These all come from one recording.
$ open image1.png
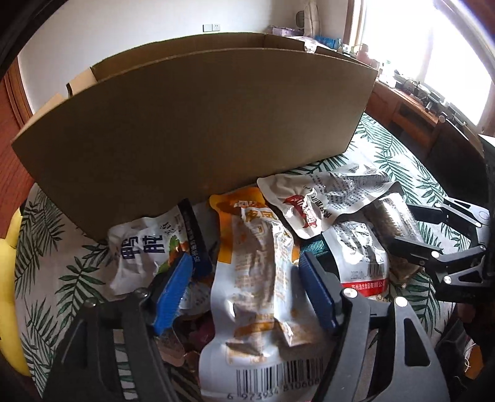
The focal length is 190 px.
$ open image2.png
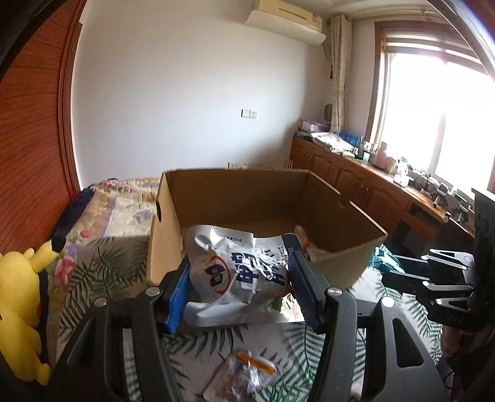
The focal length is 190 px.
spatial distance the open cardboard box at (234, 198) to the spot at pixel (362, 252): 25.1 cm
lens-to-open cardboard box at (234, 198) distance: 37.3 cm
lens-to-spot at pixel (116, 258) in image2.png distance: 26.7 cm
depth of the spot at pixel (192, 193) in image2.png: 33.9 cm
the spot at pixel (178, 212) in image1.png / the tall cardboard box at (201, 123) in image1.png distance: 7.2 cm
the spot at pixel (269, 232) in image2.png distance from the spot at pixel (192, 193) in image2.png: 17.6 cm
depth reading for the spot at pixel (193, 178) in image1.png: 12.8 cm
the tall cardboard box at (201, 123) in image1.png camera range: 9.6 cm
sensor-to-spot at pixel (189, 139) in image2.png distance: 177.5 cm
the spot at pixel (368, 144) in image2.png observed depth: 148.2 cm
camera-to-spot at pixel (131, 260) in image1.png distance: 11.1 cm
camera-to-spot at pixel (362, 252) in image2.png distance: 20.2 cm
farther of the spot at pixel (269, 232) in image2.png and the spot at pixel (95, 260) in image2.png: The spot at pixel (269, 232) in image2.png
